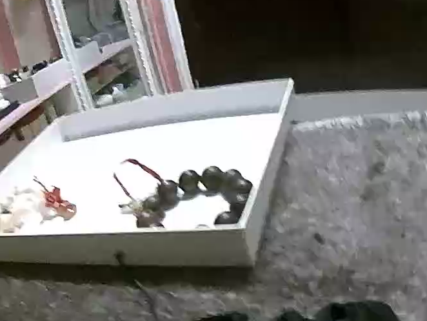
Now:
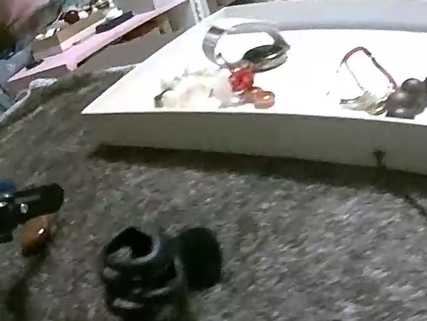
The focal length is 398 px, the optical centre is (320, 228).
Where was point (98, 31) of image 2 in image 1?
out of view
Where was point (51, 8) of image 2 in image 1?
out of view
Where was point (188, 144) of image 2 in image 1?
[14, 258]
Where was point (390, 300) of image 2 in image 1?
out of view
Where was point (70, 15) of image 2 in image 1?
out of view
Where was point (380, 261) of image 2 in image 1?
out of view
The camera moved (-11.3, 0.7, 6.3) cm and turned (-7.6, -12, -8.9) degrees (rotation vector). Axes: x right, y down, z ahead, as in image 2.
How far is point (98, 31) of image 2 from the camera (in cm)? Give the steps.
Match in image 1: out of view, so can't triangulate
Depth ≈ 123.2 cm
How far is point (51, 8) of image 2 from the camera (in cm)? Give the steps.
Match in image 1: out of view, so can't triangulate
Depth ≈ 168.5 cm
